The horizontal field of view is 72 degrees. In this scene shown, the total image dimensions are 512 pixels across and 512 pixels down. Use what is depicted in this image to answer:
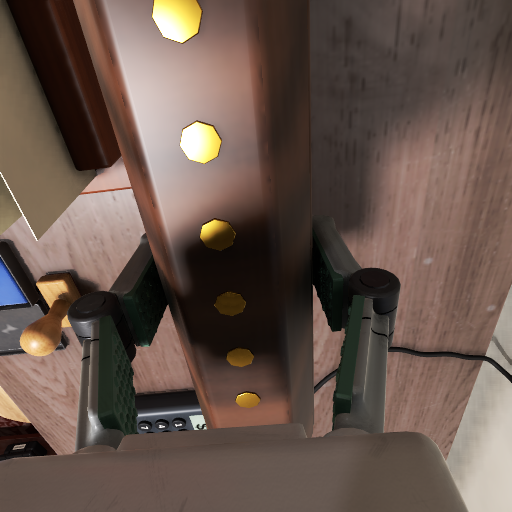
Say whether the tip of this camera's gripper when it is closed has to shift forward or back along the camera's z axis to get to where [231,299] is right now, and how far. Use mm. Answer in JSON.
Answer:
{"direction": "back", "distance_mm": 50}

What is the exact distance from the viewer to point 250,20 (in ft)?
0.229

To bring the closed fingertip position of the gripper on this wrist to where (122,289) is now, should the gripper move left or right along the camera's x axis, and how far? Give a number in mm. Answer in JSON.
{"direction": "left", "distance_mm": 39}

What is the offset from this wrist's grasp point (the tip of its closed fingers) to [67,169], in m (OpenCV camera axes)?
(-0.124, -0.061, 0.088)

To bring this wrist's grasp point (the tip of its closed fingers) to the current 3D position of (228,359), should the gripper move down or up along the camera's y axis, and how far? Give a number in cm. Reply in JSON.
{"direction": "down", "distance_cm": 3.6}

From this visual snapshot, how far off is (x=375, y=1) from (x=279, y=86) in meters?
0.216

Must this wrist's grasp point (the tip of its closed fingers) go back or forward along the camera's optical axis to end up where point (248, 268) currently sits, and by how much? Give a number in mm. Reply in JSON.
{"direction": "back", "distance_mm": 55}

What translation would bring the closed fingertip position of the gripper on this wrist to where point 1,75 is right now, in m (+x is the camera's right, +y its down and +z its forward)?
(-0.130, -0.098, 0.032)

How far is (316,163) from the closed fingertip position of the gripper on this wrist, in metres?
0.171

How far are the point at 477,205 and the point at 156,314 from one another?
12.31 inches

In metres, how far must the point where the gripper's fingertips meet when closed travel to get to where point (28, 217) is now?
0.129

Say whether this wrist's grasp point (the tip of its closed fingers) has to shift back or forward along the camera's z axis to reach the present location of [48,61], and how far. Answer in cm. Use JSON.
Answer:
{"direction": "forward", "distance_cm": 5.9}

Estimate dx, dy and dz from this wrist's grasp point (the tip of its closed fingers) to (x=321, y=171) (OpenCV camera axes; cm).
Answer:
(6.4, -7.3, 14.4)

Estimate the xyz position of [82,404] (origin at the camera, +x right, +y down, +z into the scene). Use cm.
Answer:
(-4.5, 3.9, 9.2)

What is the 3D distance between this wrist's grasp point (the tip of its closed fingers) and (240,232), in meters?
0.062

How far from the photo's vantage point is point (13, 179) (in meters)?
0.190

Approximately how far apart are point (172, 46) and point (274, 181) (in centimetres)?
3.7

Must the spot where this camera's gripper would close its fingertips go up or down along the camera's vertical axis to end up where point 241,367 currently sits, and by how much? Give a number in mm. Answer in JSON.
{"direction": "down", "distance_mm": 40}

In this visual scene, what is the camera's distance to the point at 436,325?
40.8 cm

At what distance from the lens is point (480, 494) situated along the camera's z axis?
0.549 meters
